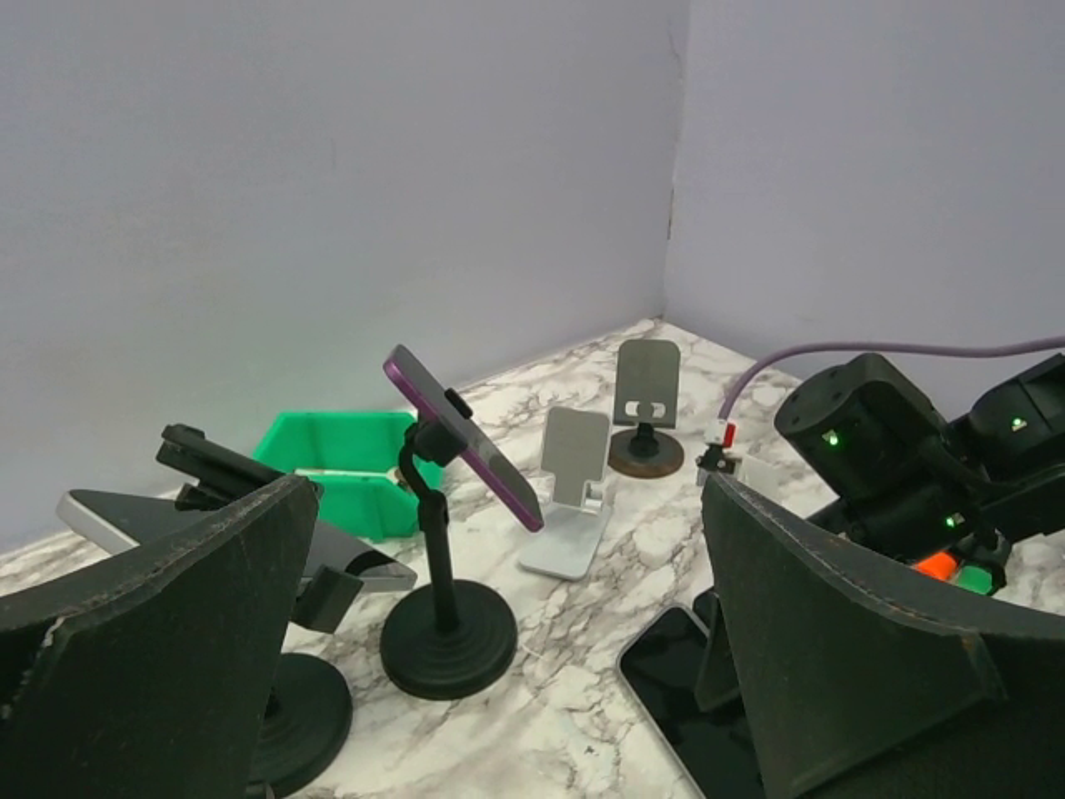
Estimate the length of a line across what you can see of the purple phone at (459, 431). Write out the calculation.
Physical size ≈ 14.7 cm
Endpoints: (390, 355), (544, 525)
Size in the image = √((544 − 390)² + (525 − 355)²) = 229 px
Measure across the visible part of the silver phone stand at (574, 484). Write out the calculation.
Physical size ≈ 15.6 cm
Endpoints: (557, 576), (589, 411)
Size in the image = √((589 − 557)² + (576 − 411)²) = 168 px
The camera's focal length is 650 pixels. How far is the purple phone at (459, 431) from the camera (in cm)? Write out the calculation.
Distance from the camera = focal length × physical size / size in the image = 650 × 14.7 / 229 = 41.7 cm
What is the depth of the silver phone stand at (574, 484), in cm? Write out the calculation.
Distance from the camera = focal length × physical size / size in the image = 650 × 15.6 / 168 = 60.4 cm
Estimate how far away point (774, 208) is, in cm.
89.4
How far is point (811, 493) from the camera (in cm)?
69.7
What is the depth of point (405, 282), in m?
0.794
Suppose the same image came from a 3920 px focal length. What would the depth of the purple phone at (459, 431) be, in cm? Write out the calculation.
Distance from the camera = focal length × physical size / size in the image = 3920 × 14.7 / 229 = 251.6 cm
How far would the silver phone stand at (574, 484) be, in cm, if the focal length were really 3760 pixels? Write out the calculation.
Distance from the camera = focal length × physical size / size in the image = 3760 × 15.6 / 168 = 349.1 cm
